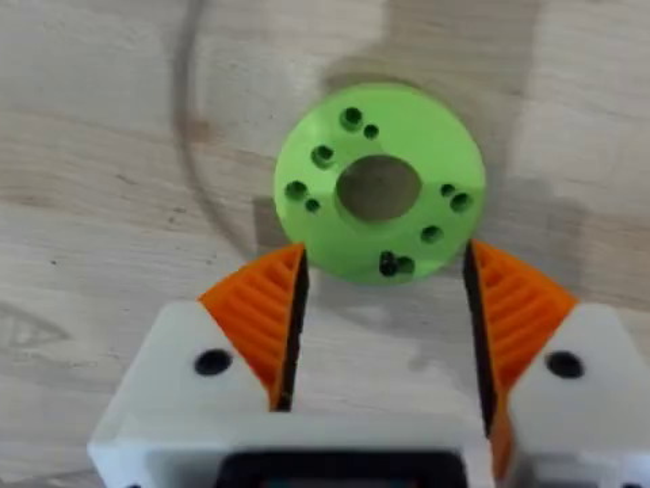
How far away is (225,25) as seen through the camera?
0.199 meters

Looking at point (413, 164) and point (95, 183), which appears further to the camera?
point (95, 183)

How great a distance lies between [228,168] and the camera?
227 mm

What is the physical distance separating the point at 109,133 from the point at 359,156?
11.2 centimetres

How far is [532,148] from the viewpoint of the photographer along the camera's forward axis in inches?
8.18

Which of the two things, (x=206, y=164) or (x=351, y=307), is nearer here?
(x=206, y=164)

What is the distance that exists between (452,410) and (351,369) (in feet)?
0.214

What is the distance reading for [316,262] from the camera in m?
0.223

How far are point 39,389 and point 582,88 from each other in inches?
12.80

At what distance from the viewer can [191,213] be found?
0.240 meters

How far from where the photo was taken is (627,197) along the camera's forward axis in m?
0.213

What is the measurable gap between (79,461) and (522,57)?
34.3 centimetres

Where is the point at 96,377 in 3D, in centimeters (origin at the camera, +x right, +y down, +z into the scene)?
(-12.8, 7.5, 29.5)

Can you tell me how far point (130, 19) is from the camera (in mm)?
203

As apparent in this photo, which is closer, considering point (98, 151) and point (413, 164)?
point (413, 164)

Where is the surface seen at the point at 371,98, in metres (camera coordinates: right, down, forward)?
(0.018, -0.056, 0.187)

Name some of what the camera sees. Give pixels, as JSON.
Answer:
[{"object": "flat lime green ring-shaped disc", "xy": [379, 190]}]

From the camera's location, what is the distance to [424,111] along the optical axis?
0.616 feet
